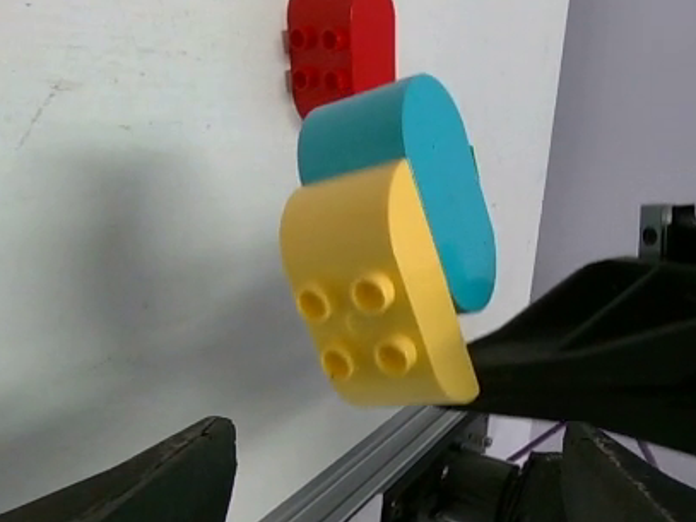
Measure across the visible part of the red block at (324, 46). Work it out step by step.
Real size ≈ 4.8 cm
Edge pixels: (284, 46), (394, 46)
Size in pixels = 394 - 284 = 110 px
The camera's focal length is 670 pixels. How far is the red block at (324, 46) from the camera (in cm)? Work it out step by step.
Depth = focal length · real size / size in pixels = 670 · 4.8 / 110 = 29.2 cm
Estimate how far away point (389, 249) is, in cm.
14.7
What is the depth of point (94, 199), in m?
0.219
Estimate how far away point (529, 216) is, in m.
0.664
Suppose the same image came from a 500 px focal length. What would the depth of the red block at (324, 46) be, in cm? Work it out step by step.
Depth = focal length · real size / size in pixels = 500 · 4.8 / 110 = 21.8 cm
